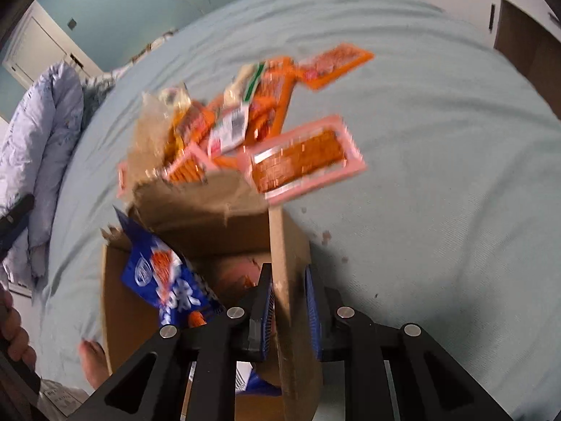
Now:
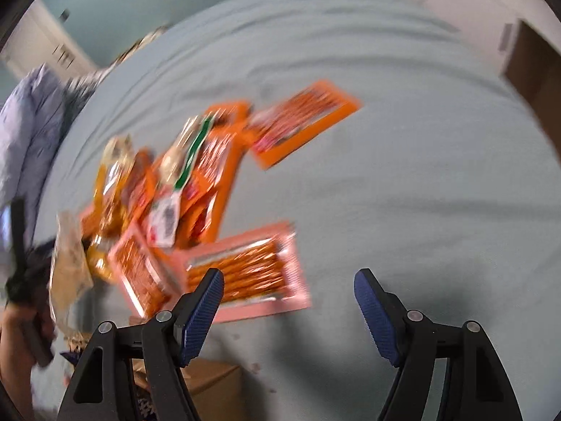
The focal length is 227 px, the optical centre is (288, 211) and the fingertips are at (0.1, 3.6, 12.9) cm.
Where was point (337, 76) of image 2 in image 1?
[355, 40]
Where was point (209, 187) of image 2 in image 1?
[271, 103]
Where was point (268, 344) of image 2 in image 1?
[334, 213]
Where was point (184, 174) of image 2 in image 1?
[245, 98]
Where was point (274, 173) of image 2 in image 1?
[321, 92]
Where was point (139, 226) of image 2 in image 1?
[198, 146]
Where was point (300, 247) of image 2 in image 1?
[351, 131]
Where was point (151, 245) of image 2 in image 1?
[212, 155]
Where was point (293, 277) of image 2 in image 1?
[349, 150]
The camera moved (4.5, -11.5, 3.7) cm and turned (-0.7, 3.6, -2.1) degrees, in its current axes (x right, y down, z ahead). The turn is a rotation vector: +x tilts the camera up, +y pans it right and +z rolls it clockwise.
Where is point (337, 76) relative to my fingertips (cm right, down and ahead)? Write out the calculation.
Match in image 1: (355, 40)
Lens distortion: too large to triangulate
Depth by eye ≈ 26.1 cm
Right of the camera ≈ 6.5 cm
Down from the camera ≈ -18.2 cm
From the fingertips = (right, down, depth) - fingertips = (6.5, -18.2, 26.1) - (0.1, 3.6, 12.9) = (6.4, -21.8, 13.2) cm
If I closed now, would that point be between the fingertips? no
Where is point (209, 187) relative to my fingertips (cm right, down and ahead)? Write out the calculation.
Match in image 1: (271, 103)
Lens distortion: too large to triangulate
Depth by eye ≈ 22.2 cm
Right of the camera ≈ -8.1 cm
Down from the camera ≈ -2.5 cm
From the fingertips = (right, down, depth) - fingertips = (-8.1, -2.5, 22.2) - (0.1, 3.6, 12.9) = (-8.2, -6.1, 9.3) cm
If I closed now, would that point be between the fingertips? no
